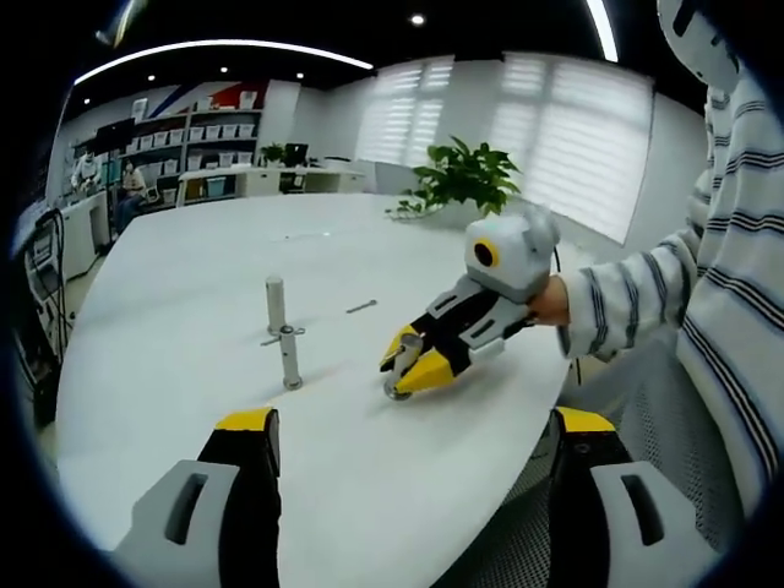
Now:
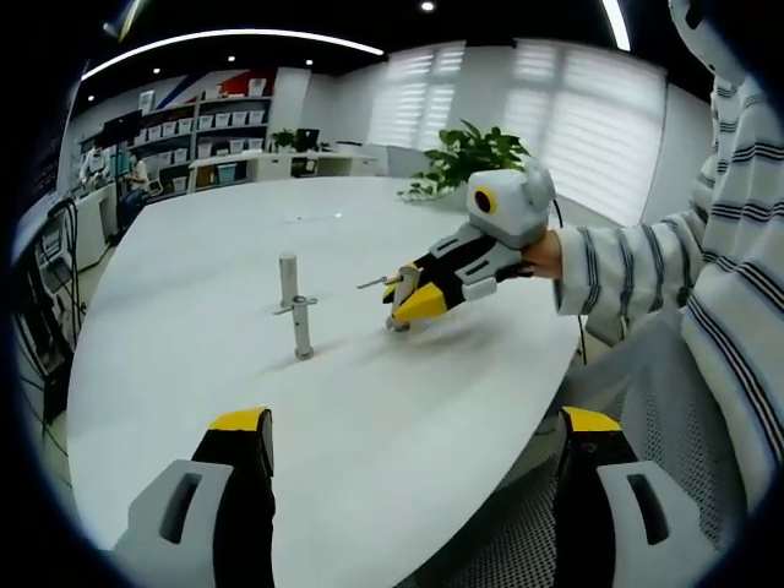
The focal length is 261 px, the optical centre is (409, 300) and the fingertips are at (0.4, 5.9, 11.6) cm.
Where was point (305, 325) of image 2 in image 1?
[293, 355]
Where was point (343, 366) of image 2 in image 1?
[336, 398]
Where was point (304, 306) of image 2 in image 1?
[292, 337]
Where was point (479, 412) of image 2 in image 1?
[478, 449]
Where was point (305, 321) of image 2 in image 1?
[293, 352]
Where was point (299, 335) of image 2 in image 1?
[287, 365]
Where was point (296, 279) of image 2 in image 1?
[283, 305]
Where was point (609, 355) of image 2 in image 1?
[605, 371]
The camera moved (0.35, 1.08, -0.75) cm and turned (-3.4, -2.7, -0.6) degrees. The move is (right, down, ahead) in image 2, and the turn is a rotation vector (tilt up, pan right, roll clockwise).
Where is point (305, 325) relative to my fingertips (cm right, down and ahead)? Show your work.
Same point in image 1: (293, 355)
Lens distortion: too large to triangulate
Depth: about 21.1 cm
Right of the camera: about -9.0 cm
Down from the camera: about 2.1 cm
Offset = (right, down, depth) - fingertips = (-9.0, 2.1, 21.1) - (0.4, 5.9, 11.6) = (-9.4, -3.8, 9.5) cm
Between the fingers? no
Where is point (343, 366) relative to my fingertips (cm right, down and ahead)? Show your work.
Same point in image 1: (336, 398)
Lens distortion: too large to triangulate
Depth: about 23.2 cm
Right of the camera: about -6.2 cm
Down from the camera: about 6.2 cm
Offset = (right, down, depth) - fingertips = (-6.2, 6.2, 23.2) - (0.4, 5.9, 11.6) = (-6.6, 0.3, 11.6) cm
Between the fingers? no
